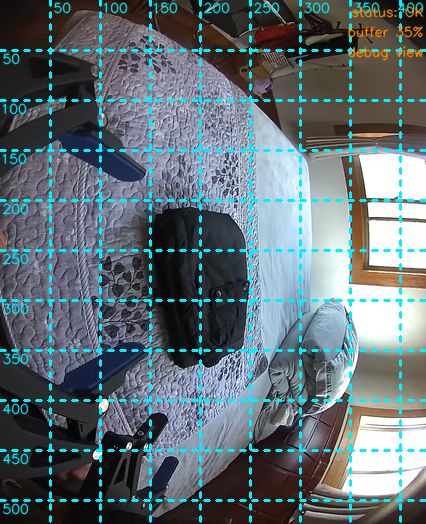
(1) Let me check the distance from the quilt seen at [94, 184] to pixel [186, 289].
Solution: Around 24.8 cm, point to point.
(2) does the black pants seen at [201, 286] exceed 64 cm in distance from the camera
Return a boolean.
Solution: false
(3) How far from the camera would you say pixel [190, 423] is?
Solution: The camera is 46.7 cm from pixel [190, 423].
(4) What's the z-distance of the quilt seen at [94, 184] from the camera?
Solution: It's about 28.6 cm away.
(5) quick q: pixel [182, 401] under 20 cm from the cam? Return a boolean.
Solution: false
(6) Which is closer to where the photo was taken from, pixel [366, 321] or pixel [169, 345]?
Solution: That's pixel [169, 345].
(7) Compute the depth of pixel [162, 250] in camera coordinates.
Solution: Maybe 35.0 cm.
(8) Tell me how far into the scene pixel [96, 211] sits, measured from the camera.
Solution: Pixel [96, 211] sits about 29.5 cm away.
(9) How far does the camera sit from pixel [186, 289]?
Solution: About 35.7 cm from the camera.
